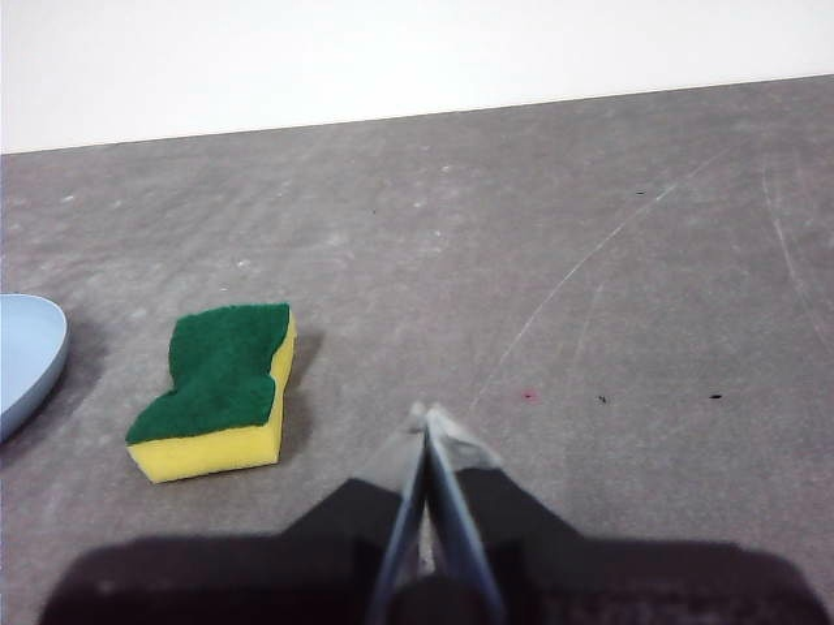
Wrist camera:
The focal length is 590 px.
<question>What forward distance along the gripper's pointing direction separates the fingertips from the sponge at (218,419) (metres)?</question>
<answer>0.114 m</answer>
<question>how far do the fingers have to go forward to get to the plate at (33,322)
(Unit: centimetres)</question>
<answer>25.2 cm</answer>
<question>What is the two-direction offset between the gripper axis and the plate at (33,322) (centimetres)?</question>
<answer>26.4 cm left, 7.8 cm down</answer>
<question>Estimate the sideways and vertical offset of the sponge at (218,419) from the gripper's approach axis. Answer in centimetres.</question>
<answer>9.3 cm left, 6.9 cm down</answer>
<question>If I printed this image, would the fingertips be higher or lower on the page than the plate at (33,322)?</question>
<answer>lower</answer>
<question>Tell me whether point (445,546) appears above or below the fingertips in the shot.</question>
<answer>below</answer>
